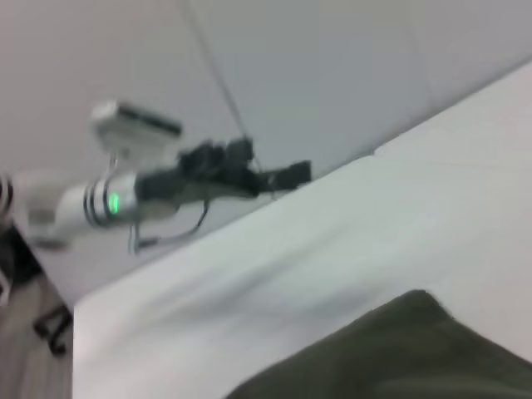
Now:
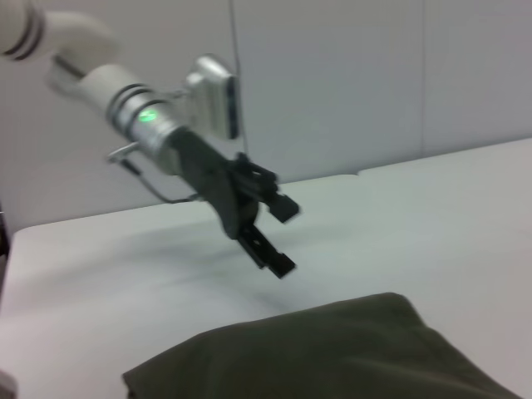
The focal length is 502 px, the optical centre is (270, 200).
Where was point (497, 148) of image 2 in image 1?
[504, 76]
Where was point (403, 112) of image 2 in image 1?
[397, 77]
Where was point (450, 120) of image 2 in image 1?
[448, 67]
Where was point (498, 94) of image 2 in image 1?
[487, 23]
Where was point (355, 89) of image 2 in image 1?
[341, 74]
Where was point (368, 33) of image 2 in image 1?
[335, 17]
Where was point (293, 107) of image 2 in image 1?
[288, 114]
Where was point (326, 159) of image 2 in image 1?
[336, 149]
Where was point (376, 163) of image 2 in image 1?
[387, 135]
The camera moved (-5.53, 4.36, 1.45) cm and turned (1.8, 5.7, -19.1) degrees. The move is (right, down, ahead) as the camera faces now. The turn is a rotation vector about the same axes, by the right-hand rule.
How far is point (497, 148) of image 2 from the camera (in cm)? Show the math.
Same point in image 1: (504, 76)
Lens distortion: small
Corrected for the turn = (504, 76) rotated by (-1.8, -5.7, 19.1) degrees = (469, 168)
Disparity in x = 469 − 497 = -28 px
Pixels from centre = 469 − 270 = 199 px
Depth = (focal length × move right − pixels from centre × move ahead) ÷ disparity = (502 × (-5.53) − 199 × 1.45) ÷ (-28) = (-2776.06 − 288.55) ÷ (-28) = -3064.61 ÷ (-28) = 109.5 cm
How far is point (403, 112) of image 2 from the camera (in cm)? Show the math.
Same point in image 1: (397, 77)
Lens distortion: small
Corrected for the turn = (397, 77) rotated by (-1.8, -5.7, 19.1) degrees = (375, 135)
Disparity in x = 375 − 403 = -28 px
Pixels from centre = 375 − 270 = 105 px
Depth = (focal length × move right − pixels from centre × move ahead) ÷ disparity = (502 × (-5.53) − 105 × 1.45) ÷ (-28) = (-2776.06 − 152.25) ÷ (-28) = -2928.31 ÷ (-28) = 104.6 cm
